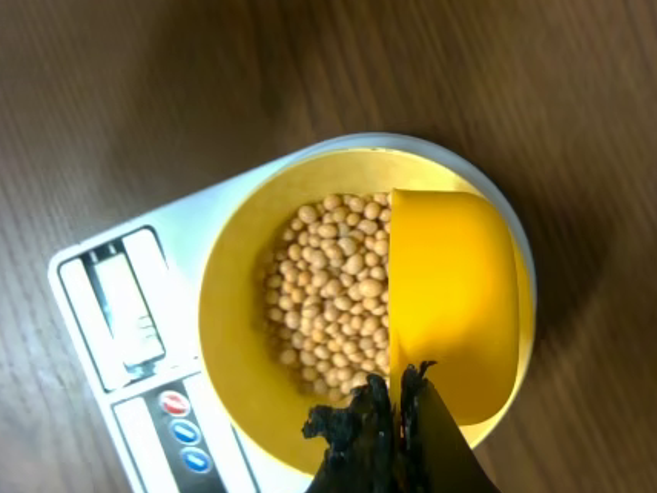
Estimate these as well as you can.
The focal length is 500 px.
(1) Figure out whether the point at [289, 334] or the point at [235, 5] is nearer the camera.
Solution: The point at [289, 334], it seems.
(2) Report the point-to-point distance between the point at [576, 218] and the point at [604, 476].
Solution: ~137 millimetres
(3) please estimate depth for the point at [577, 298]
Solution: About 249 millimetres from the camera.
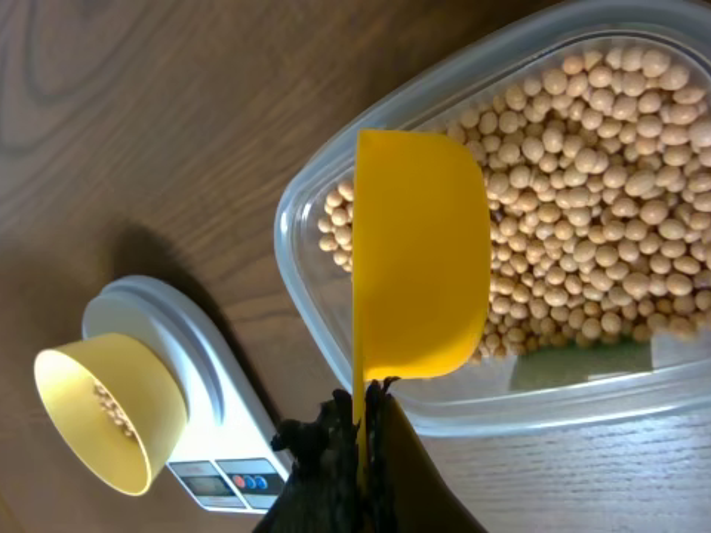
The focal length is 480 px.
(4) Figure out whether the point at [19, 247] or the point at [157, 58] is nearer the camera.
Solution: The point at [157, 58], it seems.
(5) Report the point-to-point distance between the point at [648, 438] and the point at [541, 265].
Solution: ~116 millimetres
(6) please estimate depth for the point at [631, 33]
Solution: About 117 millimetres from the camera.
